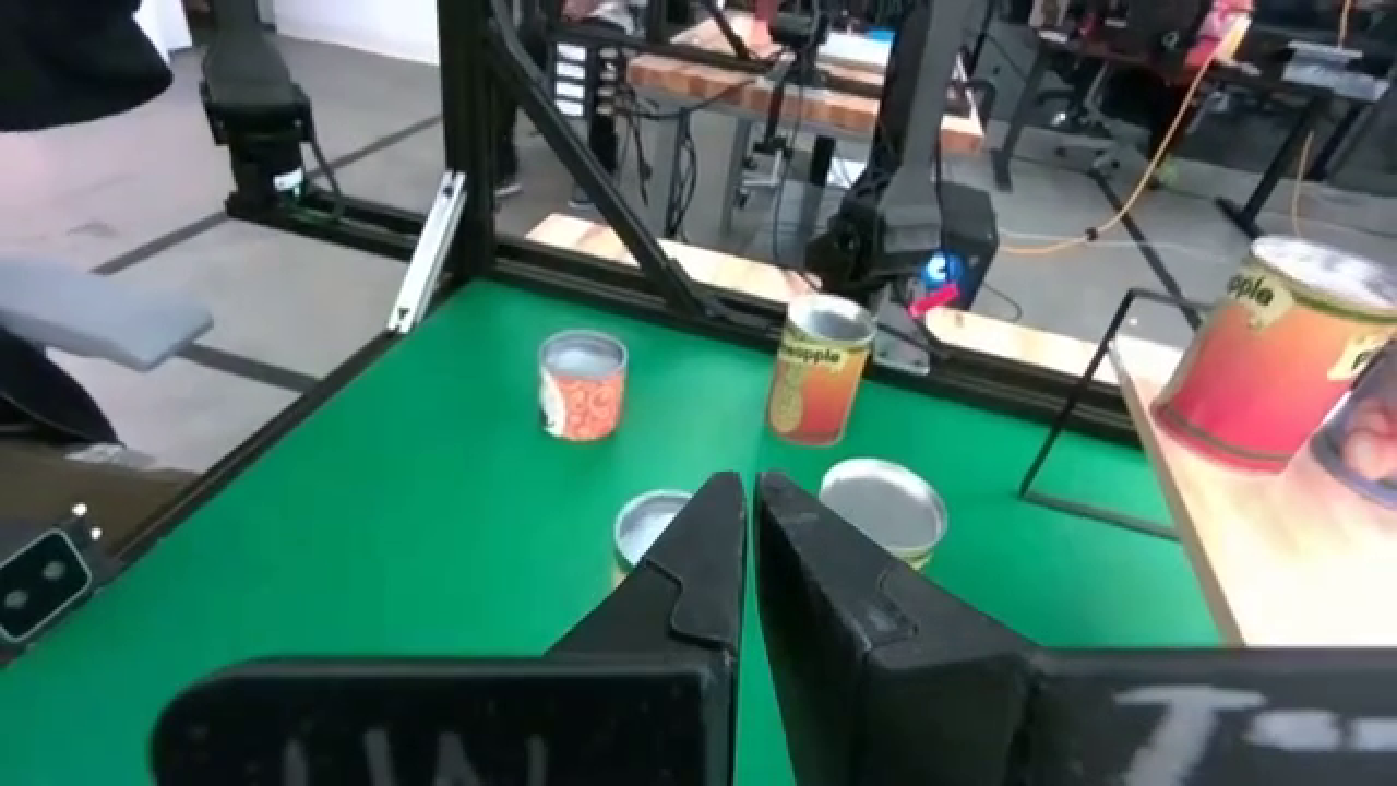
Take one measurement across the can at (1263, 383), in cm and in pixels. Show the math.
True size ≈ 11.5 cm
Edges: (1217, 459), (1345, 251)
Size in pixels = √((1345 - 1217)² + (459 - 251)²) = 244 px
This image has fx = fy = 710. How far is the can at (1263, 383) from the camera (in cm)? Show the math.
Distance from the camera = focal length × true size / size in pixels = 710 × 11.5 / 244 = 33.5 cm
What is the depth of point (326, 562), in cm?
41.6
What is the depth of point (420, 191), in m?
2.882
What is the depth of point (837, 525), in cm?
8.5
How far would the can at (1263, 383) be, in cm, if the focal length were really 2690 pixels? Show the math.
Distance from the camera = focal length × true size / size in pixels = 2690 × 11.5 / 244 = 126.8 cm
